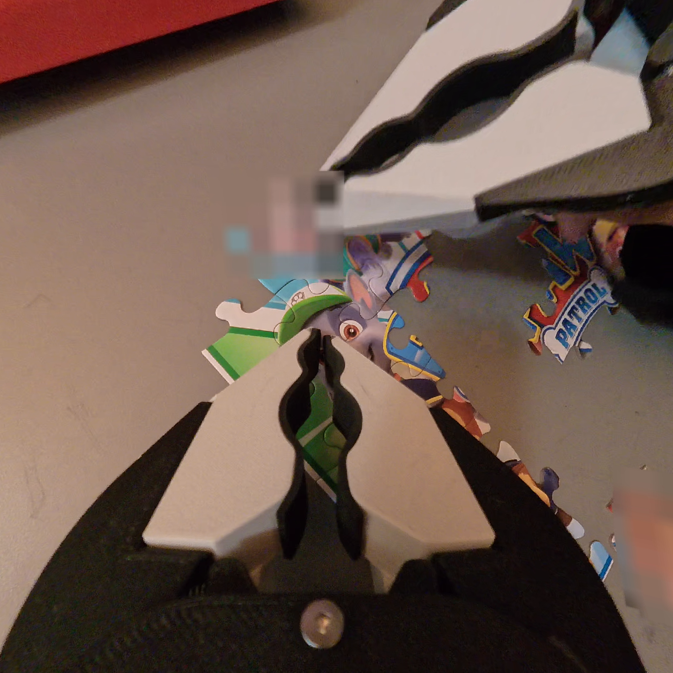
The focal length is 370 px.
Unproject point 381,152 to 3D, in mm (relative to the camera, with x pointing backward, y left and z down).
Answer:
(-138, -16, -63)

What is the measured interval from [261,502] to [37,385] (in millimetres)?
99

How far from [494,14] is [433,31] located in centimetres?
1.8

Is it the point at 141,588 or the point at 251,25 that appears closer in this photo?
the point at 141,588

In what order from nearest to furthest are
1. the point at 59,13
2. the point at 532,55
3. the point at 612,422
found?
1. the point at 532,55
2. the point at 59,13
3. the point at 612,422

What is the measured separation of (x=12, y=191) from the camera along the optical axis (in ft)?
0.44

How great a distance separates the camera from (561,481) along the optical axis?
174 mm

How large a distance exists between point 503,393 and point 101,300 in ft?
0.58

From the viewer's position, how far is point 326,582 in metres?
0.12

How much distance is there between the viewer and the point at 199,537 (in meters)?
0.06

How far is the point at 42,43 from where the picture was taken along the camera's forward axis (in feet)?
0.44

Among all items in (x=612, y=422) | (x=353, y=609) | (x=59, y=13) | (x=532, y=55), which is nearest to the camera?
(x=353, y=609)

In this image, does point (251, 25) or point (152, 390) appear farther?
point (251, 25)

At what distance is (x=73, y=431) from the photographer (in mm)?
116

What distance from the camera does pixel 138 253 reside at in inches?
5.63

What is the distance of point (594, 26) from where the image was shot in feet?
0.40

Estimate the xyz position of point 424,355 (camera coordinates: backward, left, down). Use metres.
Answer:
(-0.171, -0.040, 0.011)

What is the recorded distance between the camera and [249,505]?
0.218 ft

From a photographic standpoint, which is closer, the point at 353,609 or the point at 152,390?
the point at 353,609

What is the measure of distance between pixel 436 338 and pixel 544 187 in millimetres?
84

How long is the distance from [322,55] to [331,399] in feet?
0.59

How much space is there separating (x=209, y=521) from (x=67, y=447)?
0.08m

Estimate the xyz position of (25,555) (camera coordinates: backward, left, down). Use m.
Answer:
(-0.101, 0.094, 0.067)
